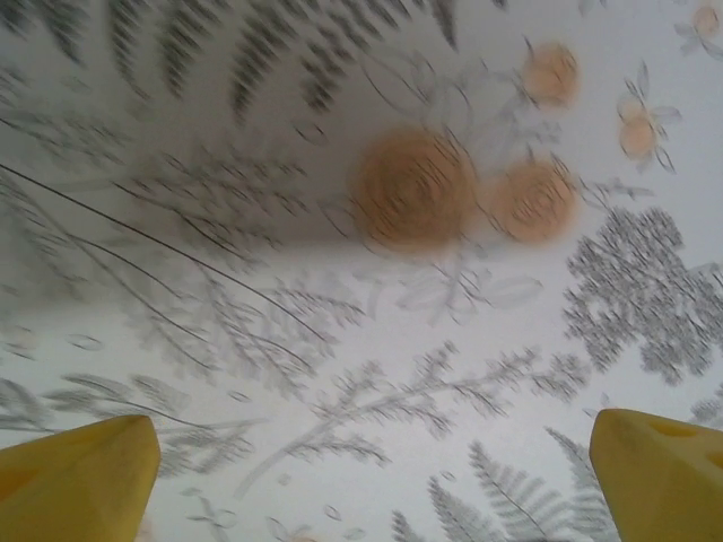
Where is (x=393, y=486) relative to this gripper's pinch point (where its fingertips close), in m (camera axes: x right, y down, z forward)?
(0.008, 0.042, 0.062)

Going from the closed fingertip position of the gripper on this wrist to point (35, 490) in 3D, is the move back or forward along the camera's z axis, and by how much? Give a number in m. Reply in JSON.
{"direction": "back", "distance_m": 0.030}

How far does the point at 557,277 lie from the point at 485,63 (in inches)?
2.92

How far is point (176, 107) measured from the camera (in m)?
0.121

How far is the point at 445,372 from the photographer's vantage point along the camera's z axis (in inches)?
5.93

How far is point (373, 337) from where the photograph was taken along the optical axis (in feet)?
0.471

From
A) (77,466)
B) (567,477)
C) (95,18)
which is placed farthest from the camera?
(567,477)

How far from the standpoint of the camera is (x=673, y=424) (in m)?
0.082

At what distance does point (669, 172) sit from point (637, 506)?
120mm

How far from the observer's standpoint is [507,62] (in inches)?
5.31

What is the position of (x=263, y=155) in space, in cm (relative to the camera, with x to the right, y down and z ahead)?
(-2.9, -3.4, 12.7)

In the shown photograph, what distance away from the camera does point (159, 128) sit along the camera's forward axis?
12.1 cm

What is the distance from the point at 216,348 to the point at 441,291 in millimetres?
73

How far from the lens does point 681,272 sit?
0.526 ft

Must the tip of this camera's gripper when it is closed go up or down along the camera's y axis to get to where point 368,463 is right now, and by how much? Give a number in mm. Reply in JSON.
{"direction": "down", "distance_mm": 32}

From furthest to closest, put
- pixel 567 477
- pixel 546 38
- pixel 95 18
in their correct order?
1. pixel 567 477
2. pixel 546 38
3. pixel 95 18

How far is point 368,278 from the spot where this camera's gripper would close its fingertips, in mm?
56

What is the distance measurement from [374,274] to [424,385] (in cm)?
4.3

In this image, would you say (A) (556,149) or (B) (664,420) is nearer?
(B) (664,420)

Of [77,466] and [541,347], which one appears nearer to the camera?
[77,466]

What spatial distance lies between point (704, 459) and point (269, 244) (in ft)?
0.363

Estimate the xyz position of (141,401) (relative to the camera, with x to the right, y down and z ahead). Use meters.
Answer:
(-0.069, 0.040, 0.134)

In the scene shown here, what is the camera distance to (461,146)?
137mm

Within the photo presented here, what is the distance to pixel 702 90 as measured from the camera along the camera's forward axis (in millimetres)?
148

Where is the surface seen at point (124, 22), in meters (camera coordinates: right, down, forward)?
(-0.064, -0.066, 0.115)

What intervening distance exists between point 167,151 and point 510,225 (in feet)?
0.351

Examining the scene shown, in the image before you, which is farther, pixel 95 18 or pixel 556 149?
pixel 556 149
